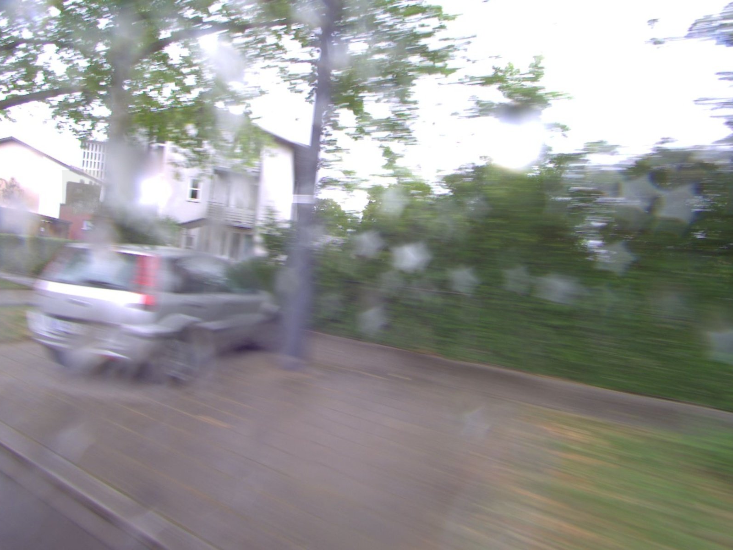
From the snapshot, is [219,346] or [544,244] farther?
[544,244]

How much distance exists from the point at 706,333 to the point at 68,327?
8693mm

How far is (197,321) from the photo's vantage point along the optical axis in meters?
5.35

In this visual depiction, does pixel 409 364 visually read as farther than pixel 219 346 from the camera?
Yes

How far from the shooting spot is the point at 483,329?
28.6 feet

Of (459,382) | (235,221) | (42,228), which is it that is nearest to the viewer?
(459,382)

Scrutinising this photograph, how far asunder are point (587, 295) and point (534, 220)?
154cm

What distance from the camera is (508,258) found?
8.57 meters

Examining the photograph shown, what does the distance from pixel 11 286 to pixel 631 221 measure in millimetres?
15624

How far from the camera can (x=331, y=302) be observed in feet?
36.1

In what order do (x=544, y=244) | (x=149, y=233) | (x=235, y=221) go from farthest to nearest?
(x=235, y=221)
(x=149, y=233)
(x=544, y=244)

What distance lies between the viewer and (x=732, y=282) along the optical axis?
23.7 ft

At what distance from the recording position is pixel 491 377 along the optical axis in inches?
294

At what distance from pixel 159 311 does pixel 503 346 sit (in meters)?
6.17

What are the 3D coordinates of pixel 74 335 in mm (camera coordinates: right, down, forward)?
(-3059, 606, 4557)

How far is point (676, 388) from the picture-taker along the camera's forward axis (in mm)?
7243

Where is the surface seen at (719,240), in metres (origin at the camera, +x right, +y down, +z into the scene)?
(6.26, -0.58, 8.44)

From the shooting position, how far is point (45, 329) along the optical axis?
15.5ft

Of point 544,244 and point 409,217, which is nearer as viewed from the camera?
point 544,244

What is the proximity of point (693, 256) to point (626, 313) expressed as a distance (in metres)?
1.53

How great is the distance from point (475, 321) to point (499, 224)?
189 centimetres

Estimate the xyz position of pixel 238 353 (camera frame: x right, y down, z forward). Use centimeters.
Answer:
(-211, 124, 730)

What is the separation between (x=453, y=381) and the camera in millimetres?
6909
